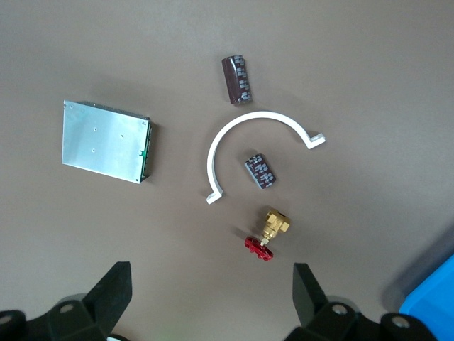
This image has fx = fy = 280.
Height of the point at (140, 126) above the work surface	1.4 inches
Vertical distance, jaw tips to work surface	11.0 inches
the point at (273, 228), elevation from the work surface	1.0 inches
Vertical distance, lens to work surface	16.5 inches
